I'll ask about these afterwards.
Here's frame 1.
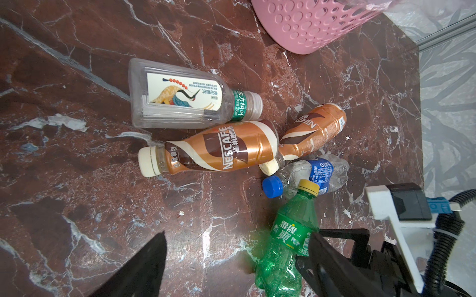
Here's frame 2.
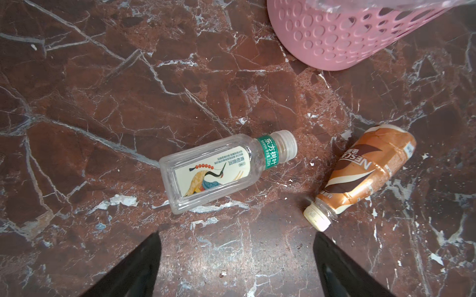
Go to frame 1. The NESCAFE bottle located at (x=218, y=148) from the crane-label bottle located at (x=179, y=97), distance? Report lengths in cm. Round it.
About 6cm
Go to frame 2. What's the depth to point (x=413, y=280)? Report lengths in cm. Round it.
About 26cm
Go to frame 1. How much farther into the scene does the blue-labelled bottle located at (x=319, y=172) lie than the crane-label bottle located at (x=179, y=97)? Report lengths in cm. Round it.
About 10cm
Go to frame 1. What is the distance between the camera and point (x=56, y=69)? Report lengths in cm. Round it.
About 18cm
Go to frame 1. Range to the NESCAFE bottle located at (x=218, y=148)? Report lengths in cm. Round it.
About 19cm
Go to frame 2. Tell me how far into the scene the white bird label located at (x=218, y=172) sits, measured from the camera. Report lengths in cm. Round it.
About 17cm
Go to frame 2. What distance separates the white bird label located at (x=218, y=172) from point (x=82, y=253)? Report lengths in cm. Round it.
About 19cm
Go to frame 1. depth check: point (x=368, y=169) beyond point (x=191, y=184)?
Yes
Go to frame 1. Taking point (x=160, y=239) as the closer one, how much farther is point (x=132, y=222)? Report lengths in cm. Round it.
About 11cm
